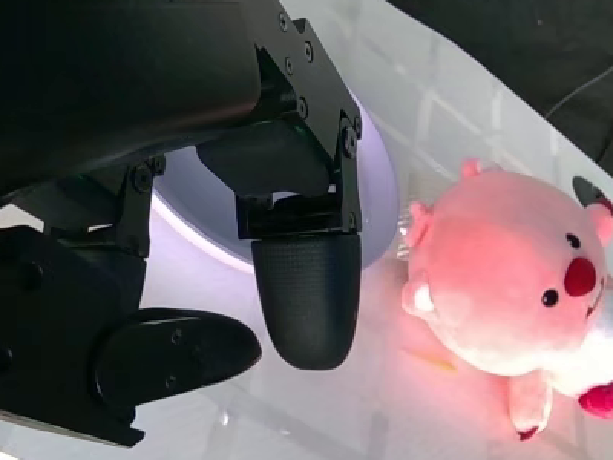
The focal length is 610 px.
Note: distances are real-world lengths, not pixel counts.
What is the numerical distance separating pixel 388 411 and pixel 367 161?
0.540ft

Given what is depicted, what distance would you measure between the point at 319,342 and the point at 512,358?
0.808ft

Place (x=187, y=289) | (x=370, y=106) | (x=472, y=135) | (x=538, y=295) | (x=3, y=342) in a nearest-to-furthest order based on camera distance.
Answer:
1. (x=3, y=342)
2. (x=187, y=289)
3. (x=538, y=295)
4. (x=370, y=106)
5. (x=472, y=135)

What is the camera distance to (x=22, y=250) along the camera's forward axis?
0.280ft

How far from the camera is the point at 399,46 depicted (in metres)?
0.61

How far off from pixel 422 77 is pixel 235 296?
381mm

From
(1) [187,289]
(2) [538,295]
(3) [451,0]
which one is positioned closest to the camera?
(1) [187,289]

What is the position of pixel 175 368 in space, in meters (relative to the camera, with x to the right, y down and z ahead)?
(-0.024, 0.025, 0.108)

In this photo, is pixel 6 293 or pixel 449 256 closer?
pixel 6 293

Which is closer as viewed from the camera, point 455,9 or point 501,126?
point 501,126

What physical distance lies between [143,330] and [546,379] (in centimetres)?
36.4

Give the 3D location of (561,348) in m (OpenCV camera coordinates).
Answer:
(0.147, 0.069, 0.356)

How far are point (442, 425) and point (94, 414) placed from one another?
30.8 centimetres

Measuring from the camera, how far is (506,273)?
1.123 ft

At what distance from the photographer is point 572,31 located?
1.03 m

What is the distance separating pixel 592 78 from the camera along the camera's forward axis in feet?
3.48

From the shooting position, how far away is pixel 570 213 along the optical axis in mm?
366

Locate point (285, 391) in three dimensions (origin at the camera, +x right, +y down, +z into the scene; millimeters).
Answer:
(-11, 82, 305)

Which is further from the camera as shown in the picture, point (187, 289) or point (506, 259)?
point (506, 259)

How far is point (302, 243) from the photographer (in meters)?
0.14

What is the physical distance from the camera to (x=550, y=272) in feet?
1.12

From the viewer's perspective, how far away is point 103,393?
0.09m

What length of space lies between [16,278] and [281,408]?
231mm
